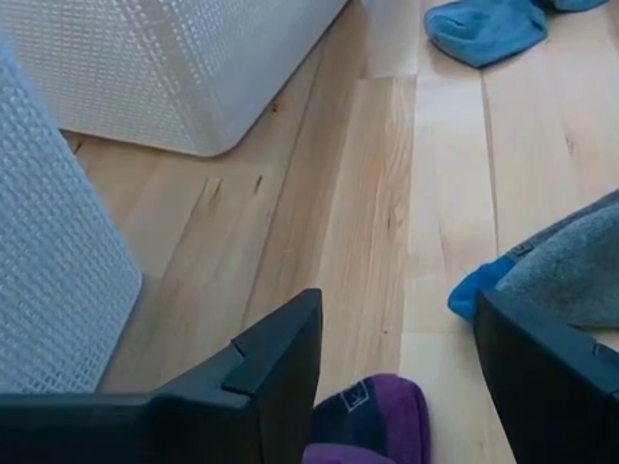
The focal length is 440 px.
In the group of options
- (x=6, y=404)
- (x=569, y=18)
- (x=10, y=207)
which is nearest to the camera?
(x=6, y=404)

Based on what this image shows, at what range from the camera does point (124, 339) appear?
8.81 inches

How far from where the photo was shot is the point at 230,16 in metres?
0.257

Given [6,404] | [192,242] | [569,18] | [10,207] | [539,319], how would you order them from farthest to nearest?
1. [569,18]
2. [192,242]
3. [10,207]
4. [539,319]
5. [6,404]

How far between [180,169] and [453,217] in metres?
0.184

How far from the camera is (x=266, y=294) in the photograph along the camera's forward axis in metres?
0.221

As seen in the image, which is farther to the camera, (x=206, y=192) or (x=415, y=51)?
(x=415, y=51)

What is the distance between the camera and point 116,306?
0.725 feet

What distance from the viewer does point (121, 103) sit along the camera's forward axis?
0.282 m

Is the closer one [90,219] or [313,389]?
[313,389]

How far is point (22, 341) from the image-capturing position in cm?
16.5

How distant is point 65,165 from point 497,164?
21.2 cm

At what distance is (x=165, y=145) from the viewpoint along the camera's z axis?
30.3cm

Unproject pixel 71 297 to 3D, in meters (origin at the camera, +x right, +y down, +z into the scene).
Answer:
(-0.098, 0.027, 0.191)

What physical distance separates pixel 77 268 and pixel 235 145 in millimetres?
144

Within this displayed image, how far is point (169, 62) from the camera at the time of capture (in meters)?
0.239

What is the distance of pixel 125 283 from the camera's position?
228mm

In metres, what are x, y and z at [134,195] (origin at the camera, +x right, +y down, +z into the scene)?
(-0.113, -0.024, 0.297)

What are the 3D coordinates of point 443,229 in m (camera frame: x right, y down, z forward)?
(0.069, -0.001, 0.218)

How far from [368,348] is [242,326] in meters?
0.063

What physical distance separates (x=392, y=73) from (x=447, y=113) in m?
0.068

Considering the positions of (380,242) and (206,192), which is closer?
(380,242)

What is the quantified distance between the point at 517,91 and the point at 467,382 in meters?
0.203
